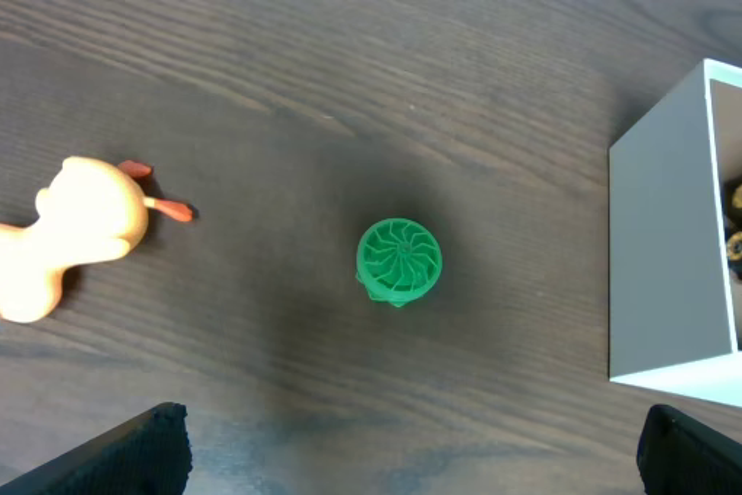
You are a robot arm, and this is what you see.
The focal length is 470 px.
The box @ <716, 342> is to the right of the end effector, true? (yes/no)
yes
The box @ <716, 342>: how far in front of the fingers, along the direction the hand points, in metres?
0.124 metres
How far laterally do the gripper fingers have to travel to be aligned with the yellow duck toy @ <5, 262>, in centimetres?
19.4 centimetres left
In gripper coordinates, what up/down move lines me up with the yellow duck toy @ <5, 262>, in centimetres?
2.7 centimetres down
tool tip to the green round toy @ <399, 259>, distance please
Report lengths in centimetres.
18.9 centimetres
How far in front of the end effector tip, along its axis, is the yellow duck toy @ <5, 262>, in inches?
5.2 inches
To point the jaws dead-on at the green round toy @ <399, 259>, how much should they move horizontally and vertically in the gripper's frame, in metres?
0.005 metres left, then 0.050 metres down
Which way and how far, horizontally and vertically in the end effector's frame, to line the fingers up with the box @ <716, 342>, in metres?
0.156 metres right, then 0.068 metres down
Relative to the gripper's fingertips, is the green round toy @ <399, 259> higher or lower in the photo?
higher
